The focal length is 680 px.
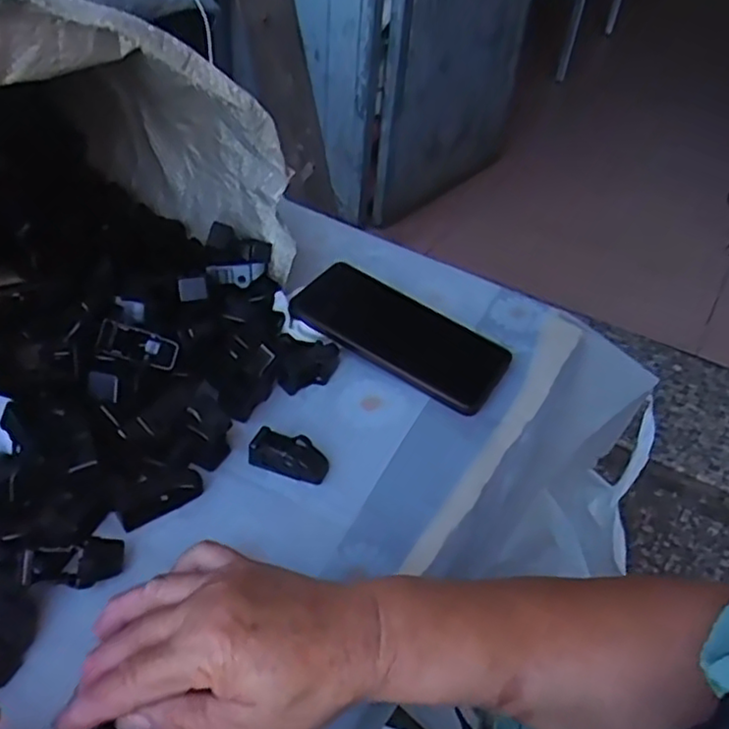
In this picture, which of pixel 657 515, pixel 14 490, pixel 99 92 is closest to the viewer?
pixel 14 490

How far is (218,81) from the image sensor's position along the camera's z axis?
0.440 metres

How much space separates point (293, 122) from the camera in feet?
4.759

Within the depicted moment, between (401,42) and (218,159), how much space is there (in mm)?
902

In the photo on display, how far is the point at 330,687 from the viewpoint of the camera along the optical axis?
0.297 m

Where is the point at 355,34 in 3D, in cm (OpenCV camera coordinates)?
(-1.8, -64.3, 132.3)

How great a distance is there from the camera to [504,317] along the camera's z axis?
1.867 ft

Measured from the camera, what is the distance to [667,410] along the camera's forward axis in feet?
3.914

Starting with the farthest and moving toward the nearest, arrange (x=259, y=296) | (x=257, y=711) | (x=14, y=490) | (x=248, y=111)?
(x=259, y=296) → (x=248, y=111) → (x=14, y=490) → (x=257, y=711)

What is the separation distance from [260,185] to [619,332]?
1.037m

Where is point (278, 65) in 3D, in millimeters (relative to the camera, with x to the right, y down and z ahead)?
(-172, -600, 1360)

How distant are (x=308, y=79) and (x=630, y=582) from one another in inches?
50.72

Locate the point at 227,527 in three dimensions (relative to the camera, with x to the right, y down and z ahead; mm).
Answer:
(-83, 98, 409)

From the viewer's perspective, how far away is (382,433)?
1.521 ft

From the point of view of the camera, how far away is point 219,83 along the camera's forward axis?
441 mm

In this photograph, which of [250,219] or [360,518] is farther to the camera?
[250,219]

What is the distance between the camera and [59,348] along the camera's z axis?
43.6 cm

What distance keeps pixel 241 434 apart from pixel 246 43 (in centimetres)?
112.9

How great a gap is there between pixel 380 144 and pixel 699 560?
102.1 cm

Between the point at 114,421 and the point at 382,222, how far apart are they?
126.4cm

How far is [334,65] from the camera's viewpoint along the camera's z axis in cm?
136.4

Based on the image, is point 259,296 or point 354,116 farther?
point 354,116

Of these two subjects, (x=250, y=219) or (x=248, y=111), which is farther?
(x=250, y=219)
